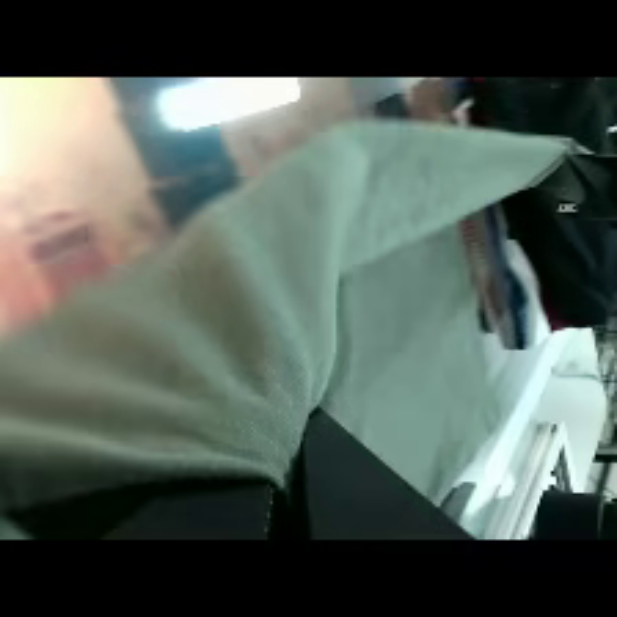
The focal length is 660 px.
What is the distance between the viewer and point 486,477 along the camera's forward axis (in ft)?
2.38

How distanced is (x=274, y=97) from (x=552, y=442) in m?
0.65

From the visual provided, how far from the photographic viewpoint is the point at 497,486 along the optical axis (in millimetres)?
744

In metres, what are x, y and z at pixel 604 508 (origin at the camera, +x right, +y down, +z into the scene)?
(0.365, 0.218, 0.762)

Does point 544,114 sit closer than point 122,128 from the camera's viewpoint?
No

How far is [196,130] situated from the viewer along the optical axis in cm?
43.2

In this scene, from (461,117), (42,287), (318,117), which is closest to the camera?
(42,287)

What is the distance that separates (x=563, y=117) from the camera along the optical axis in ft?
2.54

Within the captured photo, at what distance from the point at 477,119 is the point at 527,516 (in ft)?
1.53

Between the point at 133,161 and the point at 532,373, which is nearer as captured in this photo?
the point at 133,161

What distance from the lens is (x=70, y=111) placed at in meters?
0.35

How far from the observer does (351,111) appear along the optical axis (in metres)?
0.59

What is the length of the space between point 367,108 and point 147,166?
289 mm

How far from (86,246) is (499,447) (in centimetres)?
57.8

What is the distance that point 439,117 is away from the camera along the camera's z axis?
2.433ft

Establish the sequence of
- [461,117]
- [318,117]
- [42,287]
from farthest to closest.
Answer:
[461,117], [318,117], [42,287]

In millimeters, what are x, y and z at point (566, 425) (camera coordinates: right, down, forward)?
(430, 165, 1021)

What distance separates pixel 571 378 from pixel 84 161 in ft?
3.06

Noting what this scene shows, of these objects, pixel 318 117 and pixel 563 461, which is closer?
pixel 318 117

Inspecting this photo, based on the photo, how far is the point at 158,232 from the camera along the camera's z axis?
15.61 inches

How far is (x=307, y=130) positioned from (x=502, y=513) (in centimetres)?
49.8

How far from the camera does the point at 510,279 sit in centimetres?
82.2

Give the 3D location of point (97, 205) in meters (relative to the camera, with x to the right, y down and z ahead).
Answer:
(-0.105, -0.063, 0.365)
